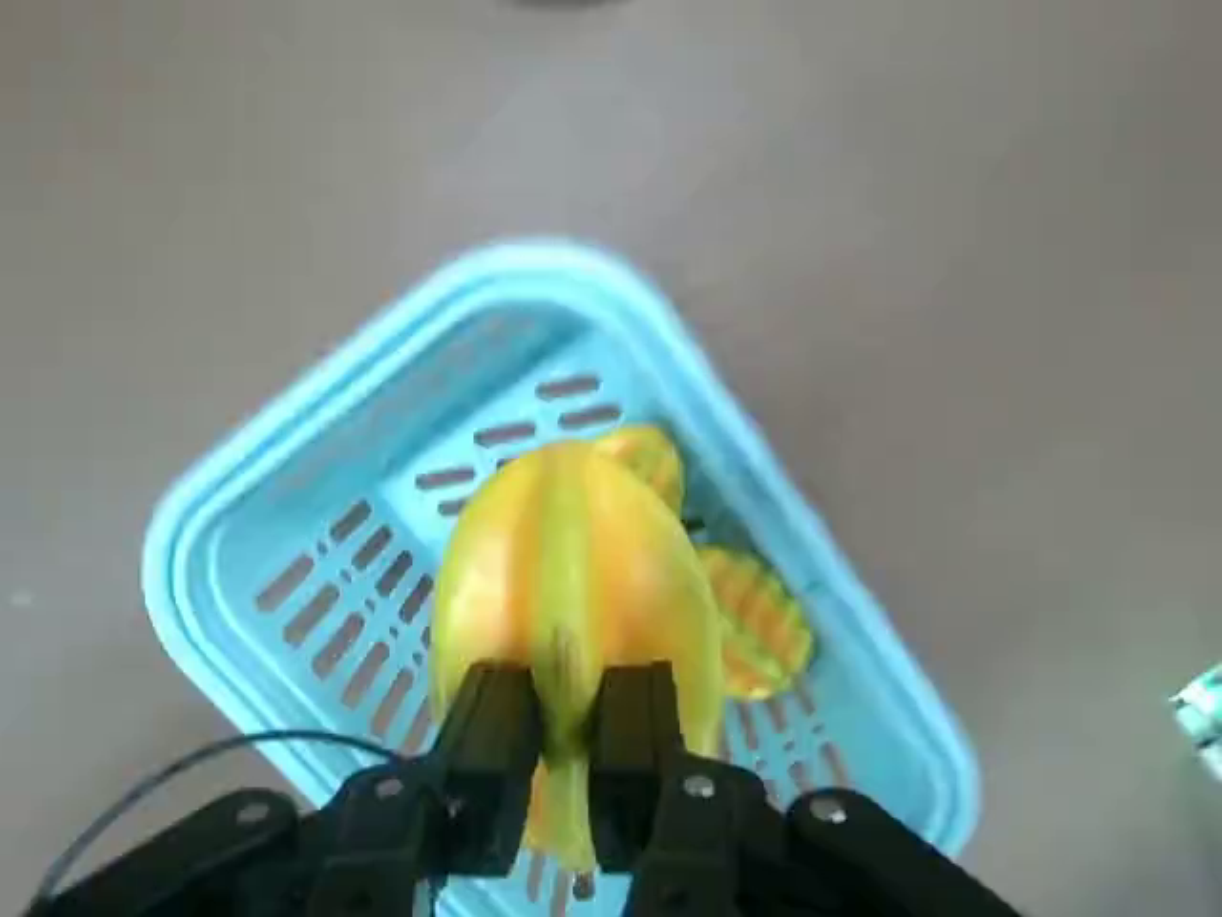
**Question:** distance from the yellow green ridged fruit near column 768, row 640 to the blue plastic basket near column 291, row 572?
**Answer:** 258 mm.

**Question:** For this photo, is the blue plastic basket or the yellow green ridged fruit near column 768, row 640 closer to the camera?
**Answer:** The blue plastic basket.

